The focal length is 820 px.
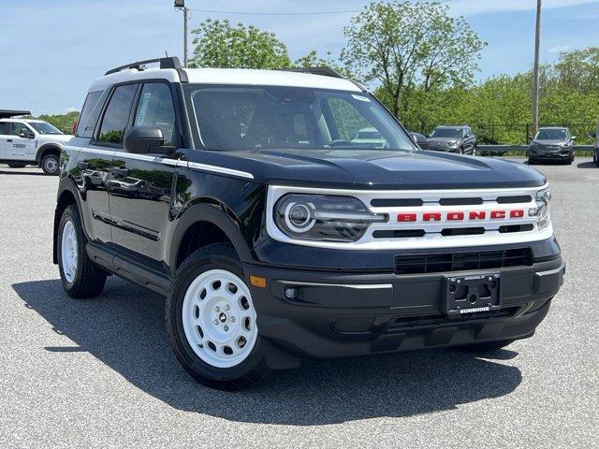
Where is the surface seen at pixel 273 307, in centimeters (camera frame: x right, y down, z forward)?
(-13, 40, 402)

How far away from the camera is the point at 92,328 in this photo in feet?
19.4

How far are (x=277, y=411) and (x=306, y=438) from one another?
407 mm

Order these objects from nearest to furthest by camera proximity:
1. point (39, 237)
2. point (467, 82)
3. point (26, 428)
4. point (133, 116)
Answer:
point (26, 428) < point (133, 116) < point (39, 237) < point (467, 82)

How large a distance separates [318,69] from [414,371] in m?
2.66

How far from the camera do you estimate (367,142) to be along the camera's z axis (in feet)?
18.4

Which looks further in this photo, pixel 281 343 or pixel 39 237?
pixel 39 237

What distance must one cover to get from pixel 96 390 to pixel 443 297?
1.94 meters

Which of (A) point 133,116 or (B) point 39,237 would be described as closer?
(A) point 133,116

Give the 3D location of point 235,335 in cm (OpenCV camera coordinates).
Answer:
(-35, 60, 445)

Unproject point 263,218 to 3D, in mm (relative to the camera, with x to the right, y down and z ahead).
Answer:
(-179, -30, 4078)

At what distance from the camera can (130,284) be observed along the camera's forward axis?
7.61 m

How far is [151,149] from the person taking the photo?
5.12 meters

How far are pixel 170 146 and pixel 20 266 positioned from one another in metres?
4.09

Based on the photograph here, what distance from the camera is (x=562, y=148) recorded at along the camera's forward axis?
32.7 metres

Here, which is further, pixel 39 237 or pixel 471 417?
pixel 39 237

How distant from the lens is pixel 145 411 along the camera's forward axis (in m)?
4.16

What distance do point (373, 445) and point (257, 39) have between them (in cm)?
4623

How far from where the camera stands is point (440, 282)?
4.02 m

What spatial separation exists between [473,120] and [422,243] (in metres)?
53.1

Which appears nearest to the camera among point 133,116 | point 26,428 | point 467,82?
point 26,428

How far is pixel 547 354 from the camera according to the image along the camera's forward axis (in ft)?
17.5

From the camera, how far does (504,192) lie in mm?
4348
